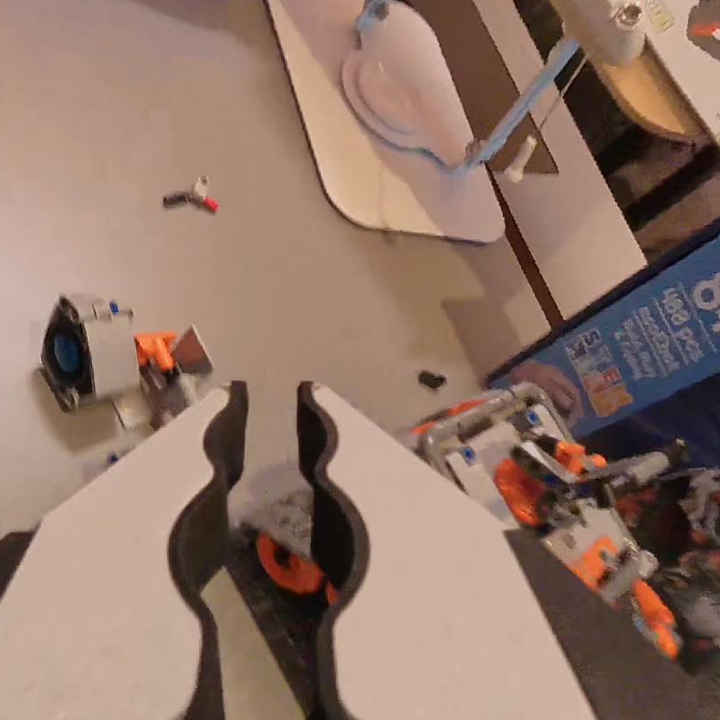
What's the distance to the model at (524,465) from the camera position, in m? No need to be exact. 0.29 meters
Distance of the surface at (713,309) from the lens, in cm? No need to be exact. 39 centimeters
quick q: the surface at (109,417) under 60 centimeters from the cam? yes
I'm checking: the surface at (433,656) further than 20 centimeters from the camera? no
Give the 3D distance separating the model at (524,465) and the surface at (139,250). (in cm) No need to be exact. 23 centimeters
